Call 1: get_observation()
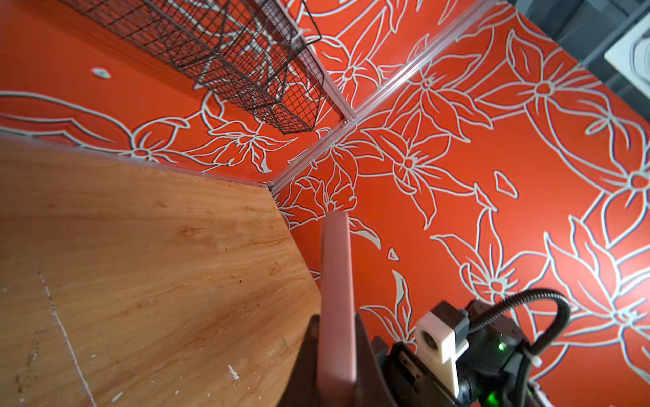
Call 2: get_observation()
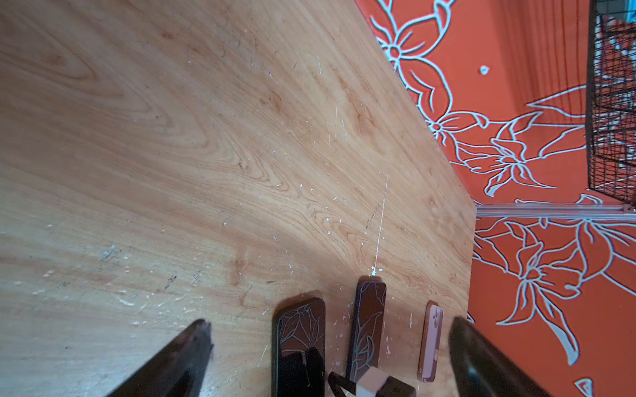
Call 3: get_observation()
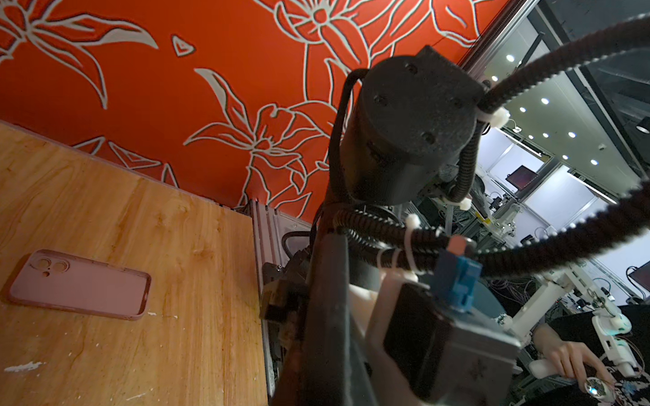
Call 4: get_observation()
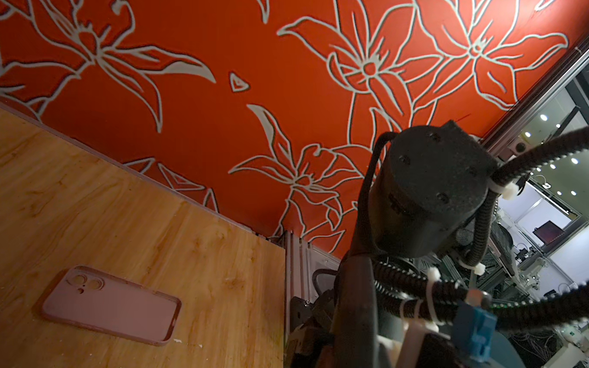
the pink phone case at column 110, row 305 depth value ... 0.445 meters
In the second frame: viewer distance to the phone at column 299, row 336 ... 0.289 meters
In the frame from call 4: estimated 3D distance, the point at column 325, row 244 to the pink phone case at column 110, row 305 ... 0.547 meters
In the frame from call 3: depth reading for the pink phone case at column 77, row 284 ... 0.402 meters
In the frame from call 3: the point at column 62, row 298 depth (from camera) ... 0.382 meters
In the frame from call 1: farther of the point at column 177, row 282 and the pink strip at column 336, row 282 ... The point at column 177, row 282
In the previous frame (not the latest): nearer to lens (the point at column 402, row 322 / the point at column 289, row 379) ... The point at column 289, row 379
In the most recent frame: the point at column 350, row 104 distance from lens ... 0.668 meters
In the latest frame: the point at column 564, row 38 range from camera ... 0.588 meters
